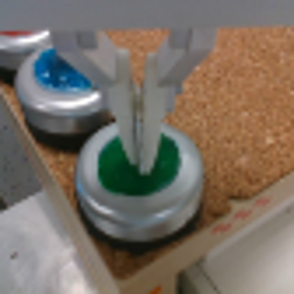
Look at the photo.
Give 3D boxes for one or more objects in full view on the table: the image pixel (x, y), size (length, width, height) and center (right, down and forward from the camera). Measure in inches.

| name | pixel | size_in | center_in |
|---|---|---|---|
| green silver round button | [155, 211] | [2.4, 2.2, 1.4] | [-0.1, 0.9, 7.5] |

